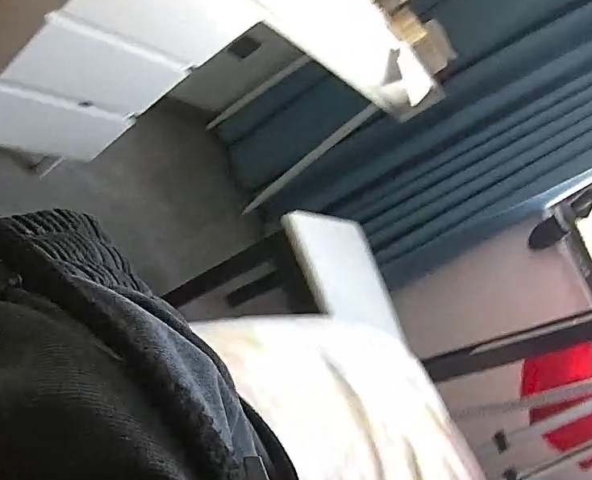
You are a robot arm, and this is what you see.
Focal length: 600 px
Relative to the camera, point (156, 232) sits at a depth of 157 centimeters.
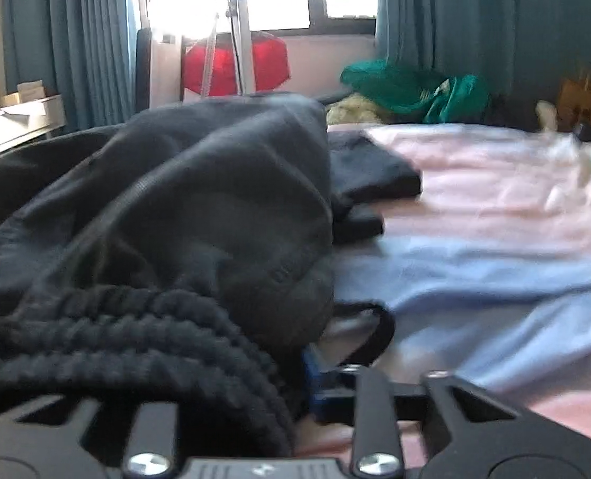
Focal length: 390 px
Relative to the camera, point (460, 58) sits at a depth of 150 centimeters.
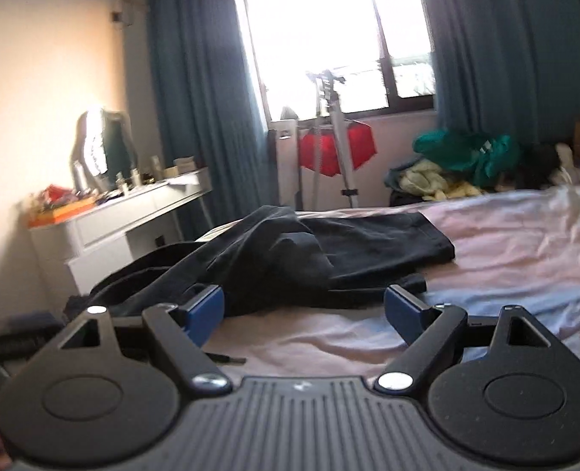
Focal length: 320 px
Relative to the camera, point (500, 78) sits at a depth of 133 centimeters.
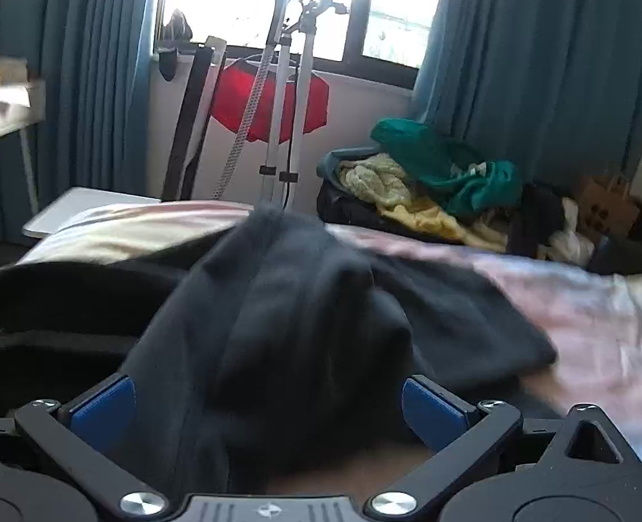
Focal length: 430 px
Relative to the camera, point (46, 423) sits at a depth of 8 centimeters.
